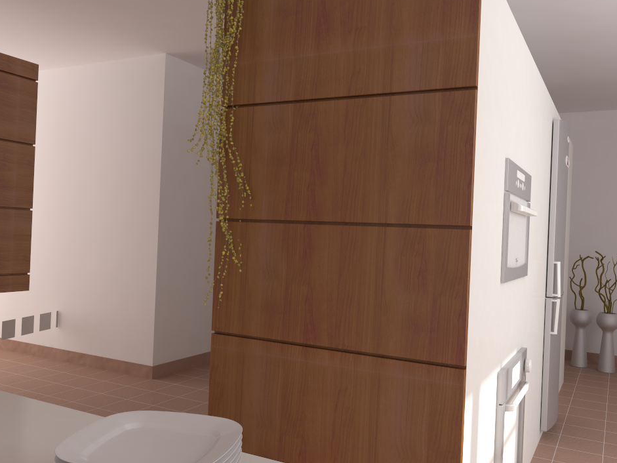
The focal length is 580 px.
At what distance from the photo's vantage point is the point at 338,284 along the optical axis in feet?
6.05

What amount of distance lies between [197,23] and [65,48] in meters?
1.31

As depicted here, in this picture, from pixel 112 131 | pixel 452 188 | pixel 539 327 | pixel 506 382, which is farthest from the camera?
pixel 112 131

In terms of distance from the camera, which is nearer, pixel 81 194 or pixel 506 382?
pixel 506 382

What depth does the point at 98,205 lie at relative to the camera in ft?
15.7

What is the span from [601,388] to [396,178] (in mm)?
3900

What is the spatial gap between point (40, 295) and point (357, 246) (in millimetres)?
4147

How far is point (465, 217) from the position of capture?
1.66m

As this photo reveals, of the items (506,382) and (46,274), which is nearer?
(506,382)

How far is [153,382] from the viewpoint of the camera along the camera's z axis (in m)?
4.36

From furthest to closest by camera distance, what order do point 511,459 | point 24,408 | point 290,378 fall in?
point 511,459 > point 290,378 > point 24,408

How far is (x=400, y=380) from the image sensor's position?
5.70ft

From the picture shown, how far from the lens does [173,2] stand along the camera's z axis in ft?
11.4

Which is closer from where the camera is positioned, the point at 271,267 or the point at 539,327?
the point at 271,267

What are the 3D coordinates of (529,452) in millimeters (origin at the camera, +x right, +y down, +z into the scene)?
(1153, 1154, 3015)

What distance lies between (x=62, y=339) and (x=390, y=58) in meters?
4.19

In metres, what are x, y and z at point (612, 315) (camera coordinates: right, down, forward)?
(2.78, 0.77, 5.27)

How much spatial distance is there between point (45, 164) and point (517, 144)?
4.19m

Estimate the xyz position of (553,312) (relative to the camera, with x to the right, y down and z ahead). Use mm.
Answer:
(1448, 480, 3421)

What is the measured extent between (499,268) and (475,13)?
2.90 ft

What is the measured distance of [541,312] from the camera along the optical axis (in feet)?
10.7

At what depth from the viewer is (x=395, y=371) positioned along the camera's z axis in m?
1.74

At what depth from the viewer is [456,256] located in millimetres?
1667
